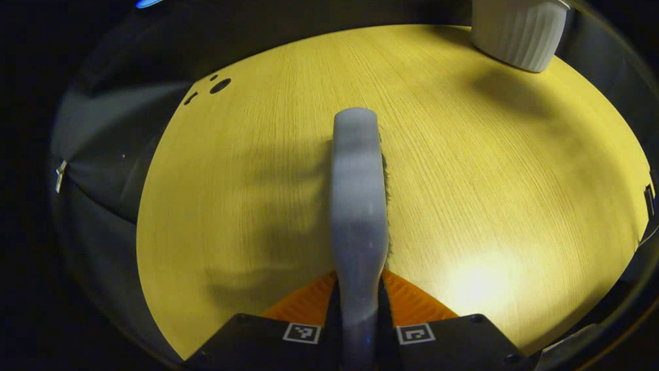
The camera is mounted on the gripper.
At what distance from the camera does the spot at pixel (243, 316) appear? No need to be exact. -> 7 centimetres
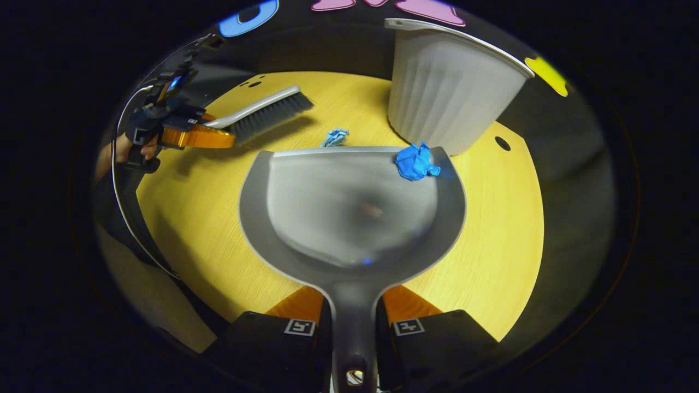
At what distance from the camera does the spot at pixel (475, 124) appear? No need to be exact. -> 17 centimetres
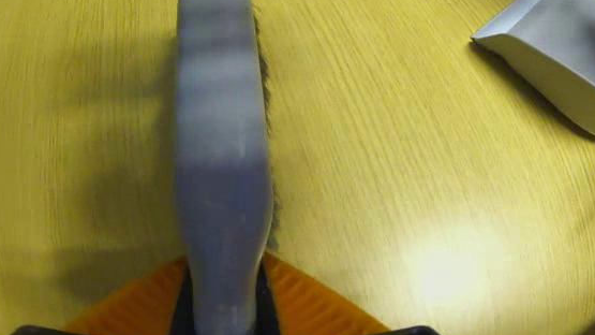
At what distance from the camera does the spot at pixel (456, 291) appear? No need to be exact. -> 15 centimetres
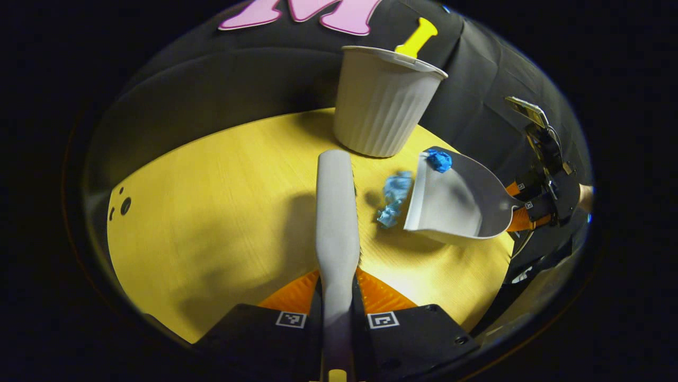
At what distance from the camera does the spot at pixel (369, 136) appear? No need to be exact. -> 25 centimetres
